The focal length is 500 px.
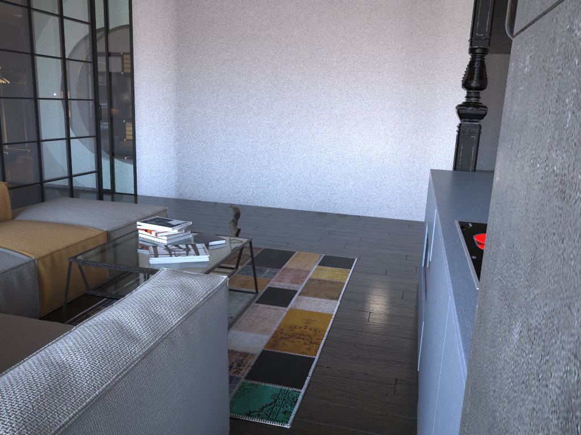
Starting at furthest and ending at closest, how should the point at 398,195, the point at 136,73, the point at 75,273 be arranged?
the point at 136,73, the point at 398,195, the point at 75,273

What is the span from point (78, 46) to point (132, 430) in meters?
4.69

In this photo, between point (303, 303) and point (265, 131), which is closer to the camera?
point (303, 303)

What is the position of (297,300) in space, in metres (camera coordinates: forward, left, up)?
(3.25, -0.04, -0.52)

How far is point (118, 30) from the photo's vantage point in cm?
615

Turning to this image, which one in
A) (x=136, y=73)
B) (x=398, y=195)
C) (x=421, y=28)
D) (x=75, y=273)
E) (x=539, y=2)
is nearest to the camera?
(x=539, y=2)

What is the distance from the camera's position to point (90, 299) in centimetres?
315

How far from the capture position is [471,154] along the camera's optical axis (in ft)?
11.9

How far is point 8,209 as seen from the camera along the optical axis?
3537mm

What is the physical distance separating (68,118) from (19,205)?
1.01m

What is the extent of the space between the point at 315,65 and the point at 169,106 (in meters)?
1.87

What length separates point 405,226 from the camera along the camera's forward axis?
17.8 ft

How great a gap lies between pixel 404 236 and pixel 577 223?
15.8ft

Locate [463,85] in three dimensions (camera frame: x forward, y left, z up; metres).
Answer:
(3.57, -1.23, 0.96)

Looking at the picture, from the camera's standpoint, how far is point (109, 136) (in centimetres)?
644

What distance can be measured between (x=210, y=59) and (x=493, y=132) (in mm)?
7177

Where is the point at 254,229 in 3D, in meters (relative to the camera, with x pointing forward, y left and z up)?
(5.05, 0.36, -0.08)

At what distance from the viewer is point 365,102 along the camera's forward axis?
560 cm

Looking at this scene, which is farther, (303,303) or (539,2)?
(303,303)

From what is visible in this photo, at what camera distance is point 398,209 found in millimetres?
5762

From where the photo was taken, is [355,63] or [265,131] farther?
[265,131]

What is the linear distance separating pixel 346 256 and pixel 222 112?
8.89 ft

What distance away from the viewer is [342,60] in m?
5.56
